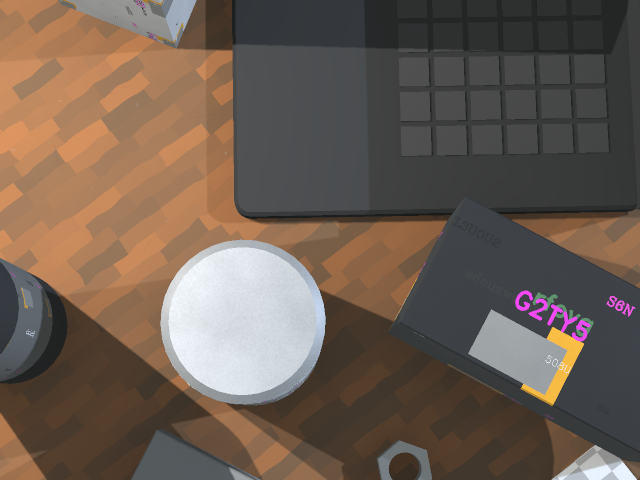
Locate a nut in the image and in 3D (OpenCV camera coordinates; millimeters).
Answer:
(403, 448), at (43, 108, 646)

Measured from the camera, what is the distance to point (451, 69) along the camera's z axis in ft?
2.21

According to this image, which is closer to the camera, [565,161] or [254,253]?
[254,253]

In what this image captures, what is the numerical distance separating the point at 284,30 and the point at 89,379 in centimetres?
21.4

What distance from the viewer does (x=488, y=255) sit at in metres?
0.60

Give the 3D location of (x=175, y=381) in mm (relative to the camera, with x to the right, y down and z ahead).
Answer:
(-77, 75, 663)

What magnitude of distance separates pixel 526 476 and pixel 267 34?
0.896 feet

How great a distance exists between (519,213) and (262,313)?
0.18 meters

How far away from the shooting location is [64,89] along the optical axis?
2.243 feet

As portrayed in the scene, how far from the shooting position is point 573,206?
0.67 meters

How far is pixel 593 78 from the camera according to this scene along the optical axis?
675mm

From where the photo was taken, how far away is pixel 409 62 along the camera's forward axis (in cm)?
67.5

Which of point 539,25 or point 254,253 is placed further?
point 539,25

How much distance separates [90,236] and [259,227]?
9.1 cm

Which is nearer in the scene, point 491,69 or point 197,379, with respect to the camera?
point 197,379

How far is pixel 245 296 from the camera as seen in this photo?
0.56m

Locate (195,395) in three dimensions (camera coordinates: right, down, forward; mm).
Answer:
(-66, 82, 662)

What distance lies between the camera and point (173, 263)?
26.43 inches
